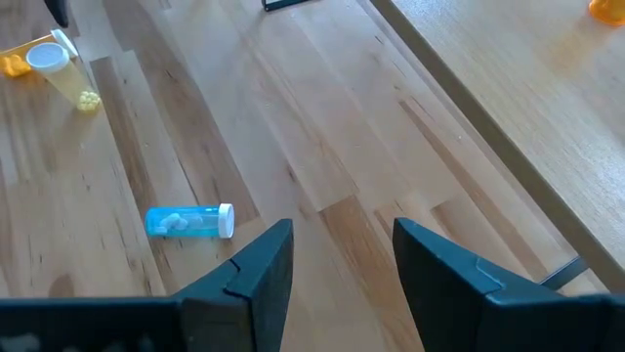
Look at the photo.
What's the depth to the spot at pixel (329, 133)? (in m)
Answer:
0.308 m
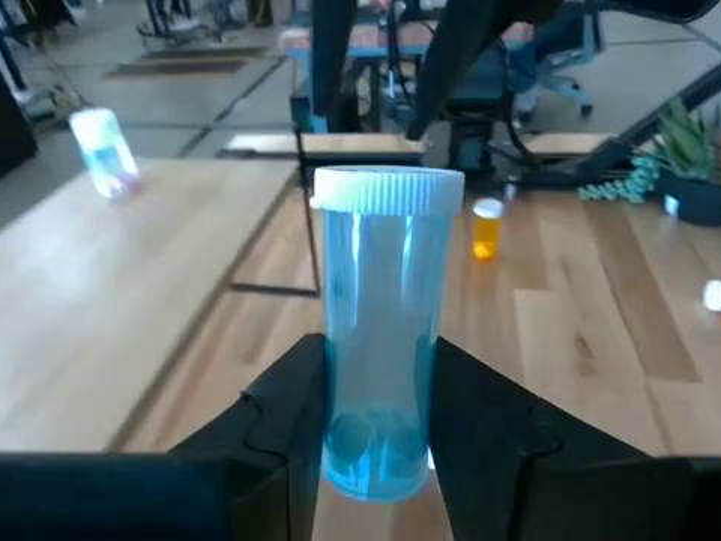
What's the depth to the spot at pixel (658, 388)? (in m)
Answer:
0.383 m
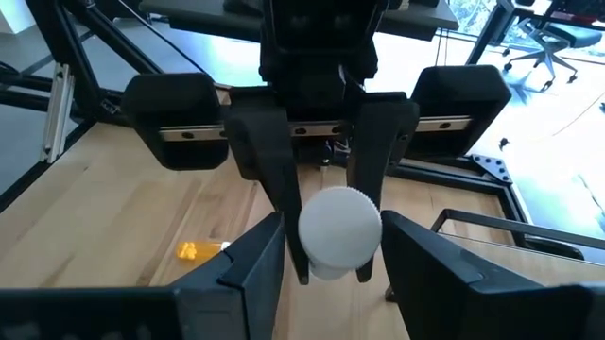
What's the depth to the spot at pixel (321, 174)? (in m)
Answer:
0.517 m
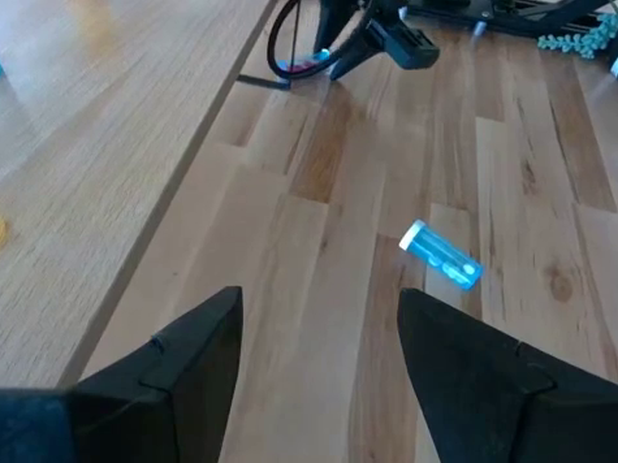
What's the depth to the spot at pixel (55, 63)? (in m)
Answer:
0.215 m
